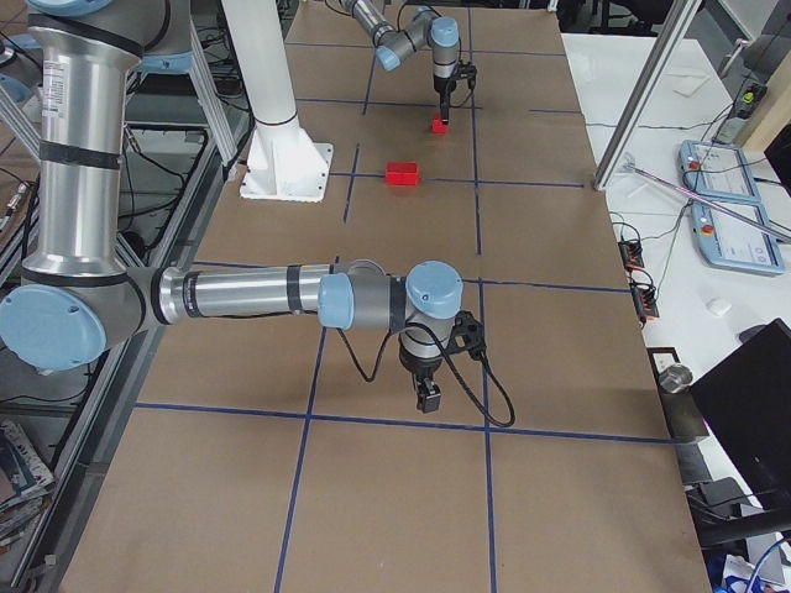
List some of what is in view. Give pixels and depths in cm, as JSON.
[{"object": "black laptop", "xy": [747, 400], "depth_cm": 85.6}, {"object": "aluminium frame post", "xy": [679, 20], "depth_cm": 101.9}, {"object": "stack of books", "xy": [26, 486], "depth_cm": 151.8}, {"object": "metal cup", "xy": [675, 377], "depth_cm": 108.9}]
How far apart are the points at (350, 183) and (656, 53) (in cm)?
88.3
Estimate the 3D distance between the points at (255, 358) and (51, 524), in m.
1.188
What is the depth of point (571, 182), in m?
1.464
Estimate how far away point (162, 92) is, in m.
3.261
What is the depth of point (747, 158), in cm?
167.7
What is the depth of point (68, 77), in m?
0.529
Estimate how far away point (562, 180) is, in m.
1.469
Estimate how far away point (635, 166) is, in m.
1.643
